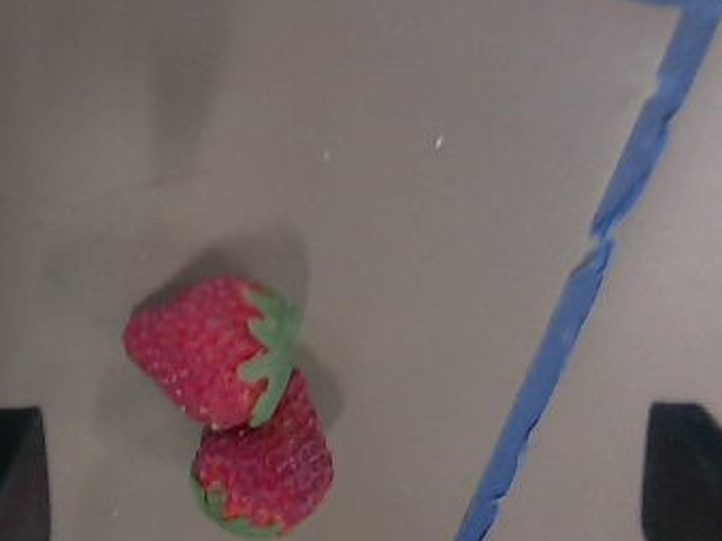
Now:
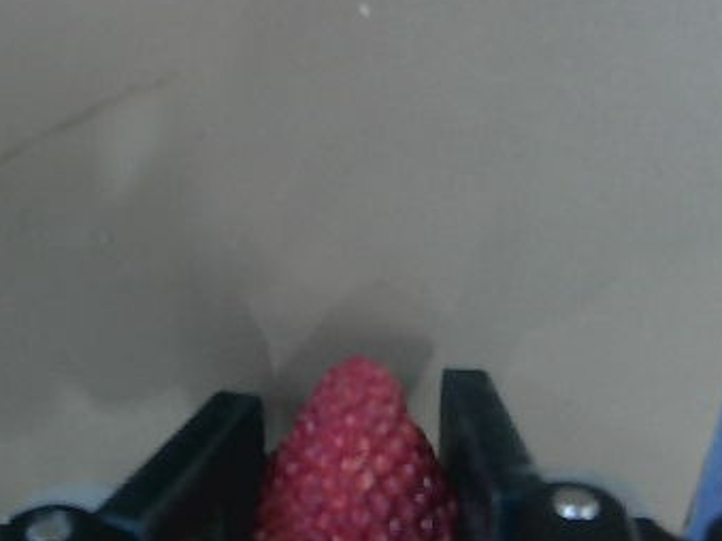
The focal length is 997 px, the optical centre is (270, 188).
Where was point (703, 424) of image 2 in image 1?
[485, 449]
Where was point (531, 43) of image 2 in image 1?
[418, 191]
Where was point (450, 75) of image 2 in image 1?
[369, 200]
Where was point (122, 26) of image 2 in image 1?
[196, 138]
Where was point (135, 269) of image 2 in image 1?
[163, 278]
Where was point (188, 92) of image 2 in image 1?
[222, 181]
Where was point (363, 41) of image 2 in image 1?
[325, 172]
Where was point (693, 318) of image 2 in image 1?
[487, 375]
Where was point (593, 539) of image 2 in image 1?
on the gripper
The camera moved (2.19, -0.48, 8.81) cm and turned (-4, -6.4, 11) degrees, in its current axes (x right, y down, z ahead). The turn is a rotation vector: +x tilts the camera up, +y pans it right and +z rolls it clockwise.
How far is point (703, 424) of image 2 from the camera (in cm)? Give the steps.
Same point in image 1: (485, 449)
Lens distortion: small
Without the rotation = (485, 449) rotated by (4, 6.4, -11) degrees = (641, 326)
Shift in y = 326 − 424 = -98 px
Pixels from centre = 326 − 188 = 138 px
Depth = (focal length × move down − pixels from centre × move ahead) / shift = (997 × (-0.48) − 138 × 8.81) / (-98) = (-478.56 − 1215.78) / (-98) = -1694.34 / (-98) = 17.3 cm
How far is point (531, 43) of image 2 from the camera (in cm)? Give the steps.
Same point in image 1: (418, 191)
Lens distortion: small
Without the rotation = (418, 191) rotated by (4, 6.4, -11) degrees = (525, 81)
Shift in y = 81 − 43 = 38 px
Pixels from centre = 81 − 188 = -107 px
Depth = (focal length × move down − pixels from centre × move ahead) / shift = (997 × (-0.48) − (-107) × 8.81) / 38 = (-478.56 − (-942.67)) / 38 = 464.11 / 38 = 12.2 cm
